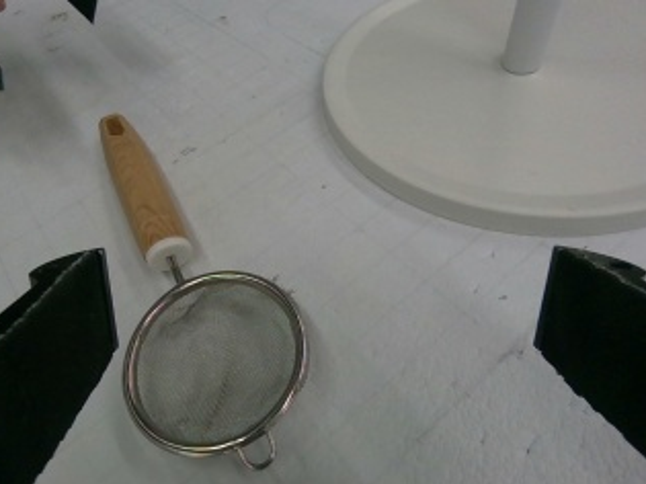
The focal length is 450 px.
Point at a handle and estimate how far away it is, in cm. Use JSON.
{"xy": [136, 173], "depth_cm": 21.8}
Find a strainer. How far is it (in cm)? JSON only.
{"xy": [214, 368], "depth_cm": 17.2}
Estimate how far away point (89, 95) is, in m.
0.303
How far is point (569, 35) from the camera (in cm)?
24.2
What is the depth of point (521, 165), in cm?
19.3
